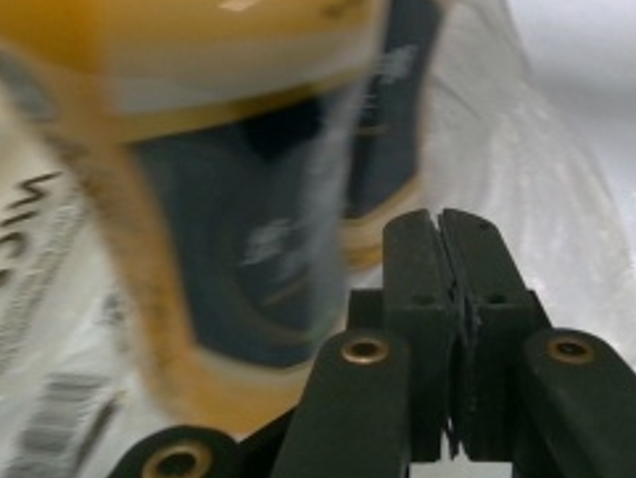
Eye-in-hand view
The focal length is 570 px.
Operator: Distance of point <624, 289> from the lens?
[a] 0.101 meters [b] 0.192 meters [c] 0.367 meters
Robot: [b]
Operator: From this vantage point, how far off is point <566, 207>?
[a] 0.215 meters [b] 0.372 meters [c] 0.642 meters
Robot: [a]
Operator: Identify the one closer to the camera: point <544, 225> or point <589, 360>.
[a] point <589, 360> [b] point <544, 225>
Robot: [a]
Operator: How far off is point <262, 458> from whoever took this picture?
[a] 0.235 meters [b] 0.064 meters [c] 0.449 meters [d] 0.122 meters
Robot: [b]
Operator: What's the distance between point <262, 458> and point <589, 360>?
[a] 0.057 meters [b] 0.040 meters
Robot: [b]
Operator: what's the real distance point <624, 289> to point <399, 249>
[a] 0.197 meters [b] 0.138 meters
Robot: [b]
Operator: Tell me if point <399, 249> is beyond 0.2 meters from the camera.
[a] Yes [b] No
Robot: [b]
